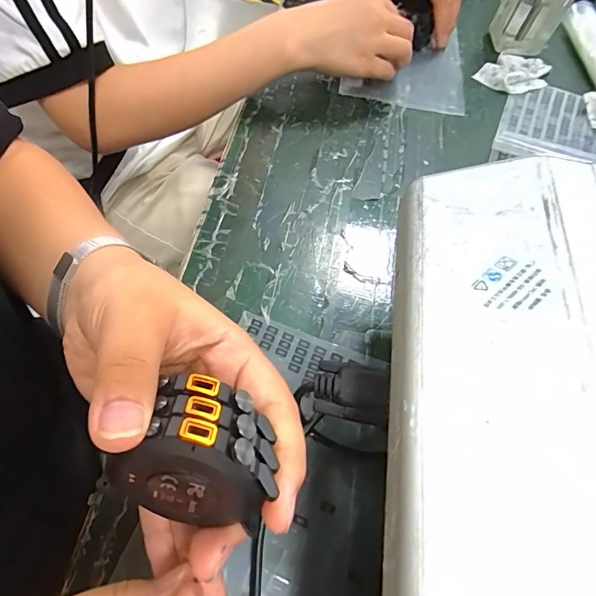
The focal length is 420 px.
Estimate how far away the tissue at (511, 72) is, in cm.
45.9
